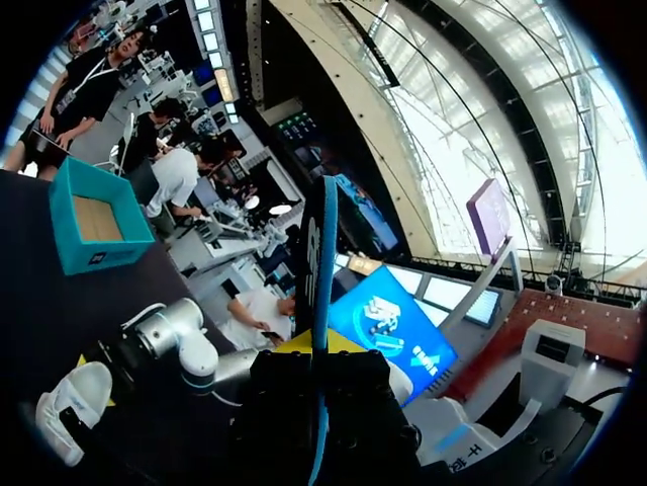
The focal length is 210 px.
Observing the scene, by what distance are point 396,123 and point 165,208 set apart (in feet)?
19.806

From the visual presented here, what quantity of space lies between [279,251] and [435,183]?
175.48 inches

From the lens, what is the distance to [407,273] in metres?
4.463

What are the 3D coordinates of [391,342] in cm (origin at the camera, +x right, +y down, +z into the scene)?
(53.0, 71.5, 144.6)

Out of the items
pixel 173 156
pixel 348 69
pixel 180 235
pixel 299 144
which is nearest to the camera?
pixel 173 156

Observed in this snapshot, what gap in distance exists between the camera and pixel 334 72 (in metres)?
4.496

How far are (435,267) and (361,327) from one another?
4502 millimetres

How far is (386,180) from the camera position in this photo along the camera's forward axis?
5.858m

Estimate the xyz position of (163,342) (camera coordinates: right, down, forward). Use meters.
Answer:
(-0.353, 0.211, 0.345)

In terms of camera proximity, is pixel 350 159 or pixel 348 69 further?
pixel 350 159

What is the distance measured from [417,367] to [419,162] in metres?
5.534

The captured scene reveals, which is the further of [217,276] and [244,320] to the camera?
[217,276]

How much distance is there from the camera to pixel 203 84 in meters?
4.445

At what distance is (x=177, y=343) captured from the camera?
0.388m

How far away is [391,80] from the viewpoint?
12.971 feet

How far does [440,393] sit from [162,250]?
2.724 meters

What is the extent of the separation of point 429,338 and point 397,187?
531.1 centimetres

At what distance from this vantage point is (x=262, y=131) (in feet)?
22.475

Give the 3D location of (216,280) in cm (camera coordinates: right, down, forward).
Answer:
(-98.4, 31.0, 182.6)

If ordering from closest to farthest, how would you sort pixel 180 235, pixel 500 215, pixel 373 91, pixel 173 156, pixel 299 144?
pixel 173 156 < pixel 500 215 < pixel 180 235 < pixel 373 91 < pixel 299 144

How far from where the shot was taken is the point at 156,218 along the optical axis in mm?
1372

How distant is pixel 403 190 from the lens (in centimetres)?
588.5

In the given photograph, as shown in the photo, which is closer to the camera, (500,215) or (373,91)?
(500,215)
